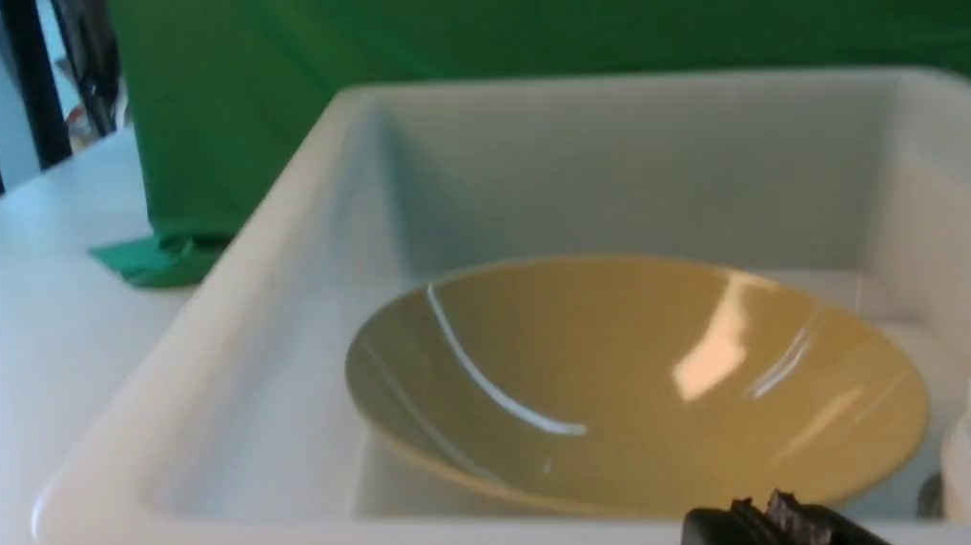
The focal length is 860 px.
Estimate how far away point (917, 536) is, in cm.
15.7
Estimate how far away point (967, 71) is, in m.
0.620
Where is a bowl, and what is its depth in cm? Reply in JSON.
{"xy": [638, 380], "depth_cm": 42.4}
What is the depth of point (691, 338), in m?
0.422
